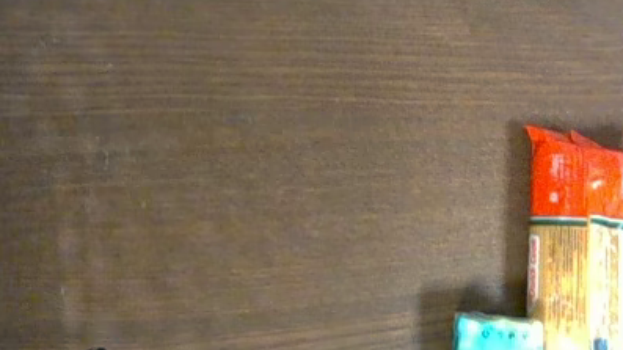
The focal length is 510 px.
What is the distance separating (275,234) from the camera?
1.085 feet

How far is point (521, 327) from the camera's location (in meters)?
0.30

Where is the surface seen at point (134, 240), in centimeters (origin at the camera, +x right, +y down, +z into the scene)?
(-10.7, 4.1, 32.6)

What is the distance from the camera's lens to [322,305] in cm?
32.6

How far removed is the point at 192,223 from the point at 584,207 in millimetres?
251

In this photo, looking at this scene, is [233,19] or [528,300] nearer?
[528,300]

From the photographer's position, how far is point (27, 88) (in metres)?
0.34

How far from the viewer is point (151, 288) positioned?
32.2 centimetres

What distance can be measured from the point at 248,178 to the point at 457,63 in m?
0.17

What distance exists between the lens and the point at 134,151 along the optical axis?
1.095 feet

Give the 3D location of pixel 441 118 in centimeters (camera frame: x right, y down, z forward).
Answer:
(9.1, -3.9, 35.0)

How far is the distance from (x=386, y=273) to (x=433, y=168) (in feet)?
0.26

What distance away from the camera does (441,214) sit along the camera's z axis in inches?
13.37

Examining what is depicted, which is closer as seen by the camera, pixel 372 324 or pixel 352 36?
pixel 372 324

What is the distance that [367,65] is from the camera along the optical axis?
352mm

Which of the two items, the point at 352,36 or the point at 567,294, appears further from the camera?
the point at 352,36

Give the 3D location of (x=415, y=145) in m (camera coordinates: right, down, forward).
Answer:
(0.072, -0.020, 0.346)

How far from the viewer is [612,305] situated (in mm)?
298

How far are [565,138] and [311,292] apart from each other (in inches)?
8.01

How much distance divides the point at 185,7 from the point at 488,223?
0.25 m

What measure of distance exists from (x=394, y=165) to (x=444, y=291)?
0.09 metres
